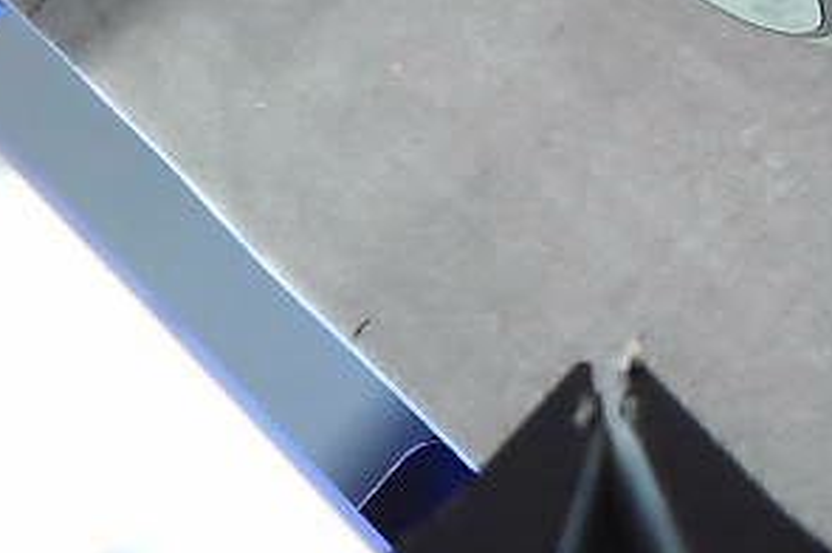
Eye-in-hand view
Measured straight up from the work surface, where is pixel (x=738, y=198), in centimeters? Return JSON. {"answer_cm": 0.0}
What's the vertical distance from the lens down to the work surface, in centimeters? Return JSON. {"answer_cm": 45.8}
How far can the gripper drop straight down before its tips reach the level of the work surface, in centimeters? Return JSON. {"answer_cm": 32.7}
